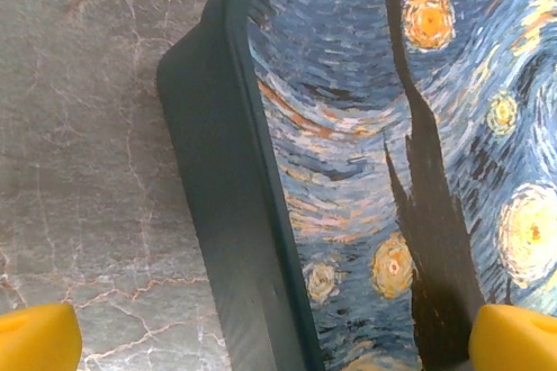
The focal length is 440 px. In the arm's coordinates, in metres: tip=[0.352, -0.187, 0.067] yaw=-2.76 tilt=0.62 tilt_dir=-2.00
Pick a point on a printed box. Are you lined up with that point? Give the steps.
Printed box: pixel (353, 117)
Where the gripper would land if lowered straight down: (274, 326)
Gap right in the picture ≈ 0.007 m
Gap up in the picture ≈ 0.044 m
Picture right, in the arm's axes = (cos(yaw), sin(yaw)) = (cos(-2.76), sin(-2.76)) = (-0.928, -0.372)
Picture up, in the arm's axes = (-sin(yaw), cos(yaw)) = (0.372, -0.928)
Move = gap right · picture right + gap up · picture up = 0.007 · (-0.928, -0.372) + 0.044 · (0.372, -0.928) = (0.010, -0.043) m
Target = tip + move = (0.352, -0.187) + (0.010, -0.043) = (0.362, -0.230) m
Length of the move = √(0.010² + (-0.043)²) = 0.044 m
Lined up (within 0.02 m)? 0.044 ≥ 0.02, so no
